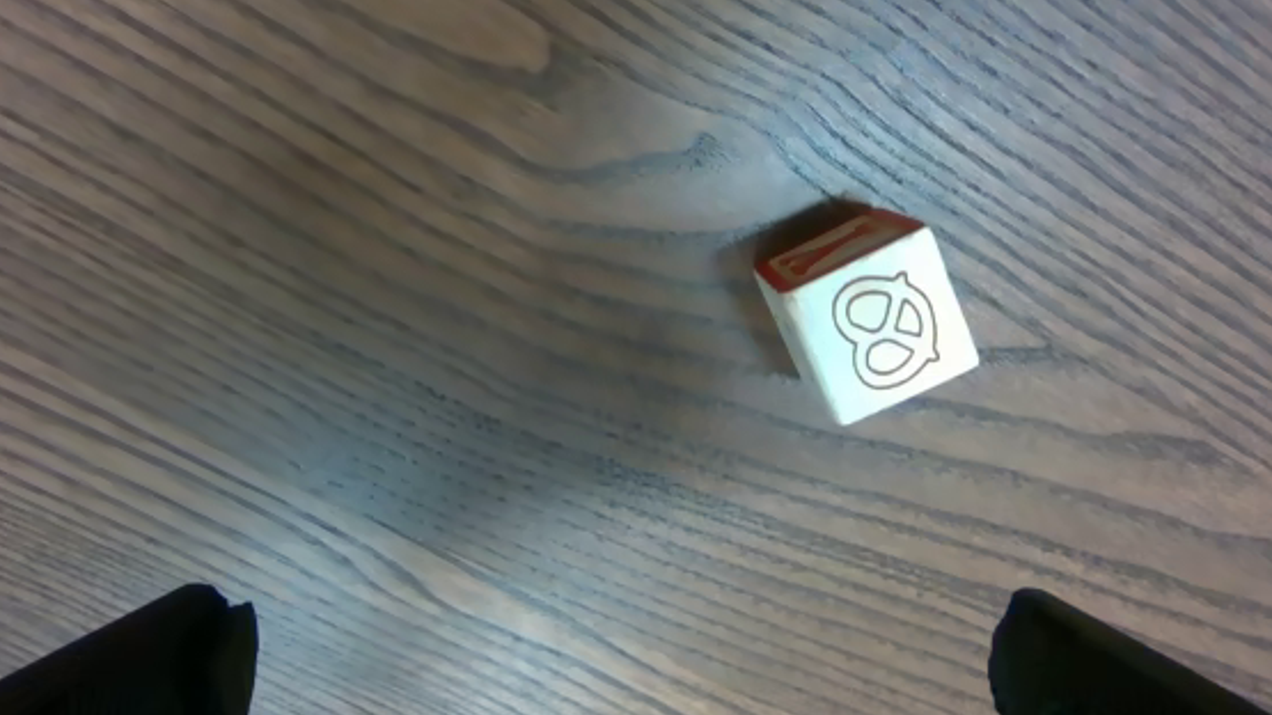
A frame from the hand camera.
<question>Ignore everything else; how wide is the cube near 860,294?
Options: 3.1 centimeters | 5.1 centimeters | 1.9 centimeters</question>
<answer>3.1 centimeters</answer>
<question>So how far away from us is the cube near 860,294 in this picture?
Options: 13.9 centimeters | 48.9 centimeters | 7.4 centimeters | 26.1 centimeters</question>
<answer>13.9 centimeters</answer>
